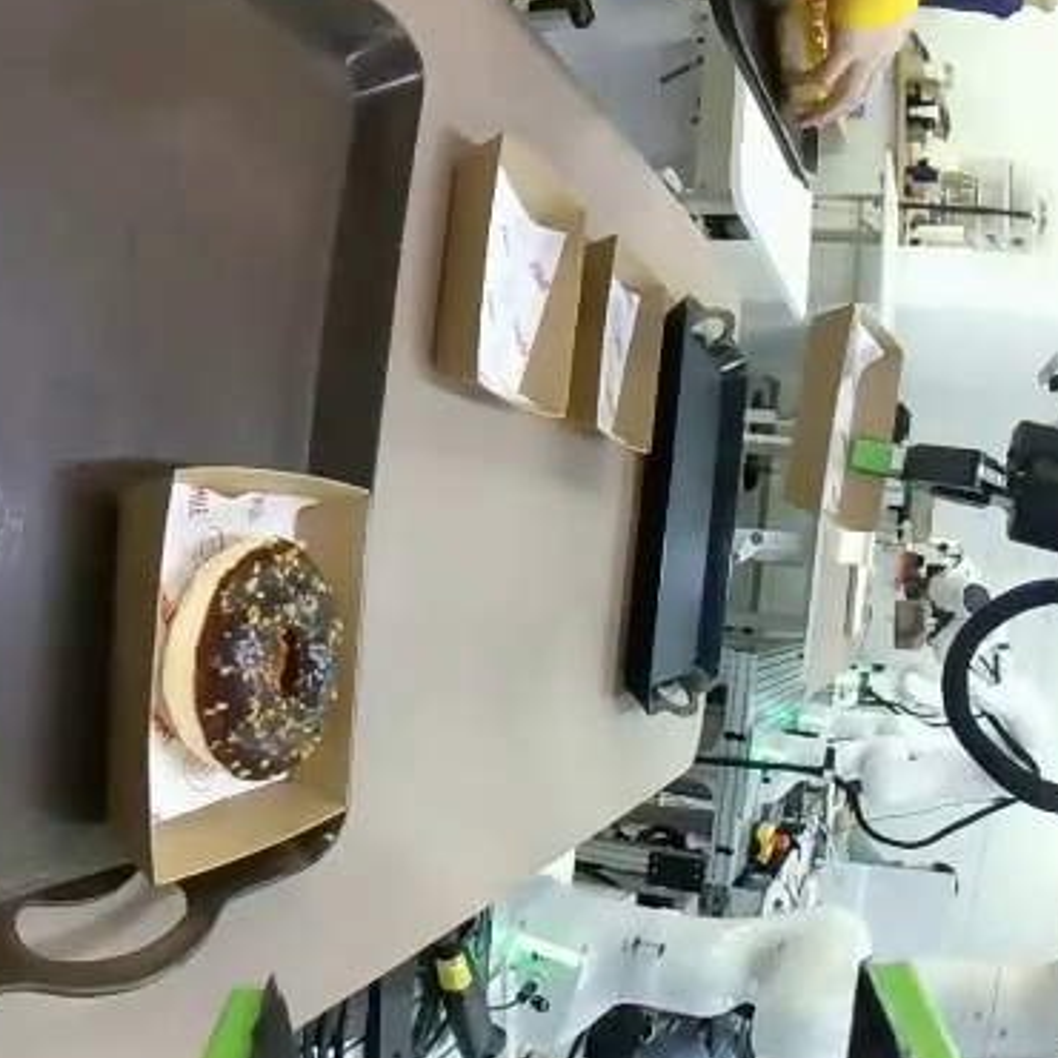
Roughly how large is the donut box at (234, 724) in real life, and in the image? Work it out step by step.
Real span ≈ 15.0 cm
Edge pixels: (228, 865), (245, 470)
Apparent span = √((245 - 228)² + (865 - 470)²) = 395 px
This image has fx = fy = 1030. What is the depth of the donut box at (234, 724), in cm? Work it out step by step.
Depth = focal length · real span / apparent span = 1030 · 15.0 / 395 = 39.1 cm
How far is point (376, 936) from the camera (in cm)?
55.7
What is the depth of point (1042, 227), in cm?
425.8
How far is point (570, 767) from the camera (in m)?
0.83
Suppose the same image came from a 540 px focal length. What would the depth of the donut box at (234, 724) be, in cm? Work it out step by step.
Depth = focal length · real span / apparent span = 540 · 15.0 / 395 = 20.5 cm
